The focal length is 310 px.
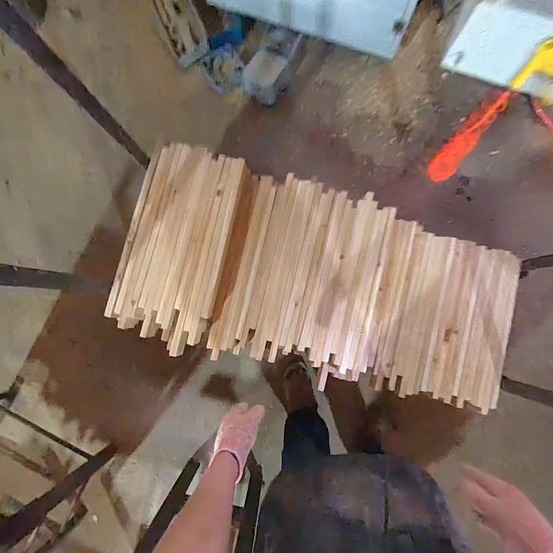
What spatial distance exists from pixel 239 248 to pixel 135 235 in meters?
0.290

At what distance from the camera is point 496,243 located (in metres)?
1.272

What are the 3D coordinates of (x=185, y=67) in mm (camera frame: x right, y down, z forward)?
(-398, -914, 1342)

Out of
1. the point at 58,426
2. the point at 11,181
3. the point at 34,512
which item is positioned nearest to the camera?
the point at 34,512

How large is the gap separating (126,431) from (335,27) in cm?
174.2

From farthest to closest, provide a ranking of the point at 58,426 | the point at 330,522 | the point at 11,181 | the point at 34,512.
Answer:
the point at 11,181
the point at 58,426
the point at 34,512
the point at 330,522

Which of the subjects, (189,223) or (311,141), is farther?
(311,141)

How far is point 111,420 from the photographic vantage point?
1.155 metres

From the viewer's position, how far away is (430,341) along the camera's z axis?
0.944m

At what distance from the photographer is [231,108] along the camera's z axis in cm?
133.7

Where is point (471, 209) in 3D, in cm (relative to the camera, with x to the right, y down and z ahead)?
(82.2, -28.2, 129.5)

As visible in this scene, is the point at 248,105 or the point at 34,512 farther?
the point at 248,105

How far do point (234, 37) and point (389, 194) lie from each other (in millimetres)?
938

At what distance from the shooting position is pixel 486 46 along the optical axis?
621 millimetres

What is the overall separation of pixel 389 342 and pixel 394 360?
0.056 m

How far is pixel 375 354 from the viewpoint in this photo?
0.947 metres

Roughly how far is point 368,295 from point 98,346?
1.053 m

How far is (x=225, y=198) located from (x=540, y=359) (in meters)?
1.564

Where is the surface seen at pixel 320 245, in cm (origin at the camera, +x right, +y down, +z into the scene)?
(13.1, -9.4, 91.6)

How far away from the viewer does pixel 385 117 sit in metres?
1.252

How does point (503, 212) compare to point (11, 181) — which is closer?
point (503, 212)

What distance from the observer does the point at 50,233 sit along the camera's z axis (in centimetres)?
122.3

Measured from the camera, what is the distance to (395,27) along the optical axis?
1.085 m
